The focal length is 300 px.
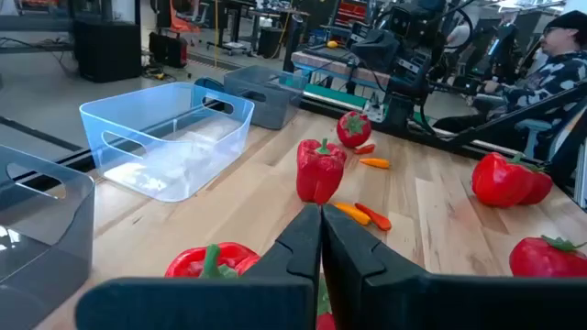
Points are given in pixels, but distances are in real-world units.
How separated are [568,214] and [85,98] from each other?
340.3 centimetres

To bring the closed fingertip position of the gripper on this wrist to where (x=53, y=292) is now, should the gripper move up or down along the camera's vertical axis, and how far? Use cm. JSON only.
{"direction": "down", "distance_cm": 6.7}

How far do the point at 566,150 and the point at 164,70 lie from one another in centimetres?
424.9

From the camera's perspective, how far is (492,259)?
1.180ft

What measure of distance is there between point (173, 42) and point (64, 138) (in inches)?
96.63

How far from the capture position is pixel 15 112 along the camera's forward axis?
2.278m

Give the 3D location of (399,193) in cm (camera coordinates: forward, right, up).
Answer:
(46.3, 16.2, -4.1)

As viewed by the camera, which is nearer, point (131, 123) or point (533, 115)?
point (131, 123)

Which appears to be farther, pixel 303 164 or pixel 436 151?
pixel 436 151

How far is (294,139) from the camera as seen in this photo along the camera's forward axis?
1.866 ft

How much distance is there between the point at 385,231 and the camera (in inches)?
14.47

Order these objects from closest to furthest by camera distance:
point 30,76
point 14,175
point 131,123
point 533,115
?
point 14,175
point 131,123
point 533,115
point 30,76

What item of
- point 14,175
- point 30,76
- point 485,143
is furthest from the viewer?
point 30,76

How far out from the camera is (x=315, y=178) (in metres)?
0.363

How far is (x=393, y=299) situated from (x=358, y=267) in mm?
16

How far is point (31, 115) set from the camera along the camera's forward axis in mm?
2285

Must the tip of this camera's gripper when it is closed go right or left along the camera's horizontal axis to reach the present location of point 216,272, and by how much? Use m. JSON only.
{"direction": "left", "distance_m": 0.056}

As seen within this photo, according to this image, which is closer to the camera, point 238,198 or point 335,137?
point 238,198

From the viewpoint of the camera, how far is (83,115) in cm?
31.0

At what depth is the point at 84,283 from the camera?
0.230 m

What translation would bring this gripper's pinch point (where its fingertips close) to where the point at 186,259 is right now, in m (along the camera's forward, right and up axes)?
(0.080, -0.080, -0.040)

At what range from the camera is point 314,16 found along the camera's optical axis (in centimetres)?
308.7

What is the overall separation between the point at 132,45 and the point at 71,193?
3.787 metres

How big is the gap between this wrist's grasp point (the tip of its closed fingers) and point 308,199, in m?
0.275

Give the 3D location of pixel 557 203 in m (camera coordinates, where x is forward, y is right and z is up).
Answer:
(0.549, 0.490, -0.067)

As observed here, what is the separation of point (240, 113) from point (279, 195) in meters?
0.153

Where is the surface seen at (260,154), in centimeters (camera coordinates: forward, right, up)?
(48.8, -5.8, 2.1)
